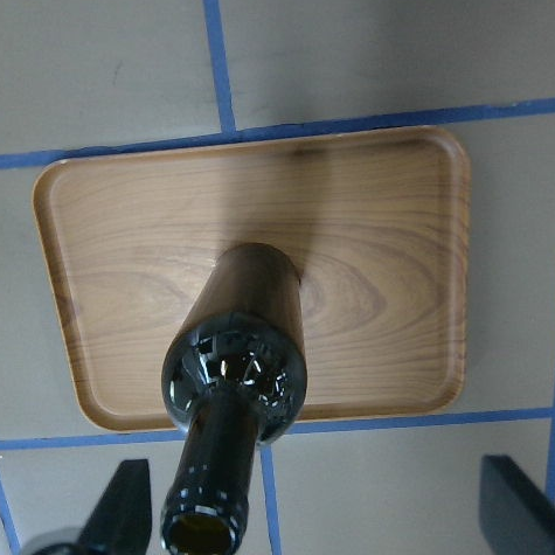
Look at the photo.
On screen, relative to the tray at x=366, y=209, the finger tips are lower.
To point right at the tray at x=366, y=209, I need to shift 6 cm right and 8 cm up.
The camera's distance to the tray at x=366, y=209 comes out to 39 cm.
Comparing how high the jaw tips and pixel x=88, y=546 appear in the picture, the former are higher.
